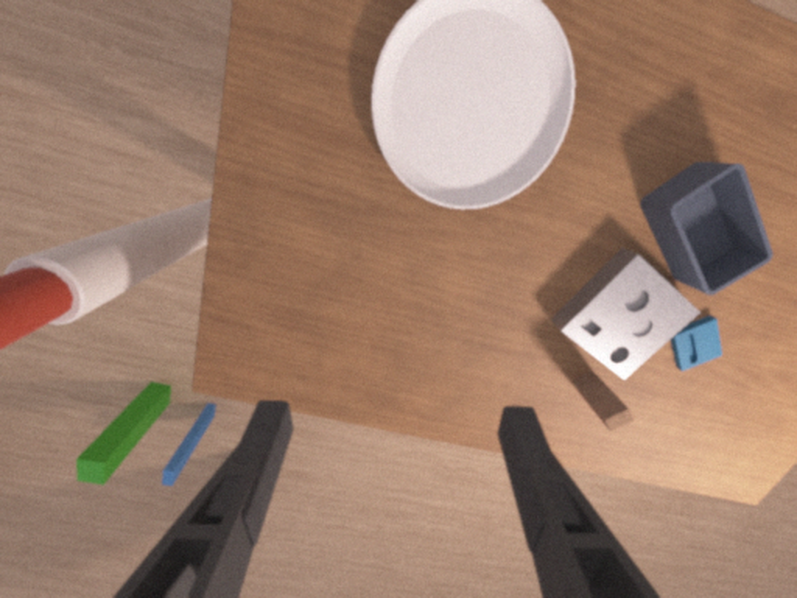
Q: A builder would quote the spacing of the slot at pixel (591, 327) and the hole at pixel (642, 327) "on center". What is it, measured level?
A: 7.0 centimeters
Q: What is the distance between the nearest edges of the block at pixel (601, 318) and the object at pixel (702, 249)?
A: 1.5 centimeters
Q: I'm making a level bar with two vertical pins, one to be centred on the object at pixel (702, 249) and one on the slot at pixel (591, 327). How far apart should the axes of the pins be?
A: 17.6 centimeters
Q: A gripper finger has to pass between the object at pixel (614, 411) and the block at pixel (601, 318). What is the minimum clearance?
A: 2.1 centimeters
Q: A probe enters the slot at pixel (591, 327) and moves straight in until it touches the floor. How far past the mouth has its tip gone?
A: 1.1 centimeters
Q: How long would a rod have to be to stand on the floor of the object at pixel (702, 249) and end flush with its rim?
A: 4.8 centimeters
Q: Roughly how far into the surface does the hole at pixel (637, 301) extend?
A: 0.8 centimeters
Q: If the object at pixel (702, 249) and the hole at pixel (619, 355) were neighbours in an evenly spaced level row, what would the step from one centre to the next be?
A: 18.7 centimeters
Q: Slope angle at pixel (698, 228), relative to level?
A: 0 deg
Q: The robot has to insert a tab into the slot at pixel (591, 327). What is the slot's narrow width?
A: 1.6 centimeters
